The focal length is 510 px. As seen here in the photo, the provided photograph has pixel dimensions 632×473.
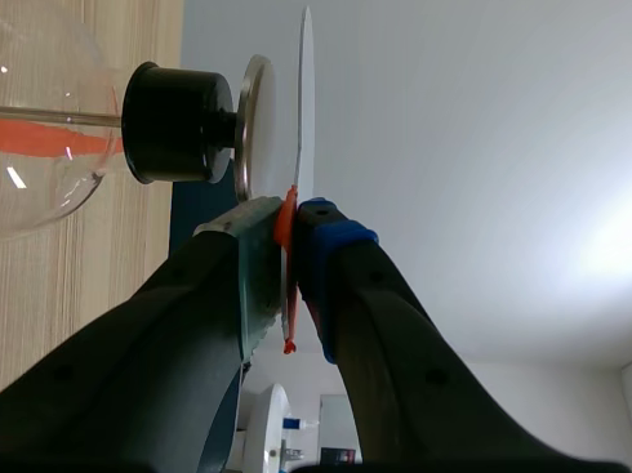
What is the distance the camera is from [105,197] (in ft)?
1.292

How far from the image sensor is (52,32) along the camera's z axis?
147 millimetres

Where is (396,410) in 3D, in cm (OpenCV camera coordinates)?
(1.0, 2.2, 6.4)

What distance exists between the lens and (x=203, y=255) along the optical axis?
0.318 ft

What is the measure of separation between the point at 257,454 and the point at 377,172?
1.463 meters

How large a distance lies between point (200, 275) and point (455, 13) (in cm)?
110.4

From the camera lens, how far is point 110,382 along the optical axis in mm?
65

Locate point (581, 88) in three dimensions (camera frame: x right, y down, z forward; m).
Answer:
(0.641, -0.358, 1.163)

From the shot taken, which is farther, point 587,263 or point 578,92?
point 587,263

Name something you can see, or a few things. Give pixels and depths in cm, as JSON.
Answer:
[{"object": "black stopper", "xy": [174, 141], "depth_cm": 15.1}]

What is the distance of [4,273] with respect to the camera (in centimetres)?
28.3

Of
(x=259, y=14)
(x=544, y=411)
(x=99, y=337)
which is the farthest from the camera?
(x=544, y=411)

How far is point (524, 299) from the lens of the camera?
6.817ft

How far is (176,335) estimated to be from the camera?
79mm

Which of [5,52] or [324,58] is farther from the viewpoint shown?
[324,58]

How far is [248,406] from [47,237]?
2.464 metres

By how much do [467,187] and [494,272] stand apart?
0.552 metres

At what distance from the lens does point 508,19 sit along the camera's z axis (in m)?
1.030
